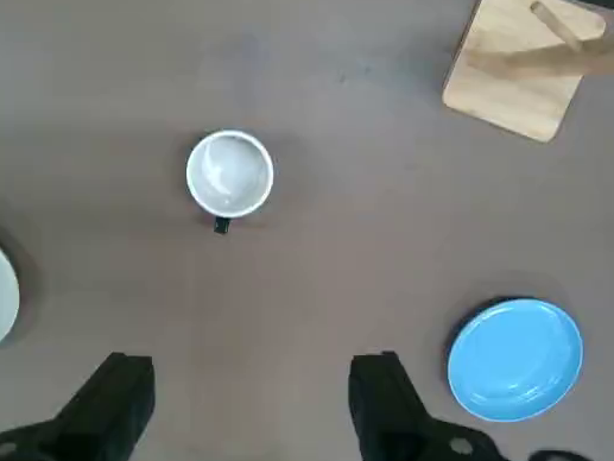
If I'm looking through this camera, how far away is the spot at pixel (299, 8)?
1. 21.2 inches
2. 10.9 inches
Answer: 1
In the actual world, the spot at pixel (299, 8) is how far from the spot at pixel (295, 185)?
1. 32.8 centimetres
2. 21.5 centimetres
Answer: 2
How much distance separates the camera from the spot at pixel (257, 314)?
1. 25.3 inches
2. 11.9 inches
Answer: 1
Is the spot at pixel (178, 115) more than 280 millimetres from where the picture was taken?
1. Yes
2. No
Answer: 1
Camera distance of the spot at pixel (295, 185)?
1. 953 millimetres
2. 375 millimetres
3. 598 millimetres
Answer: 3
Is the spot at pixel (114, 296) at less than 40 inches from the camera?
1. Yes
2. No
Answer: 1
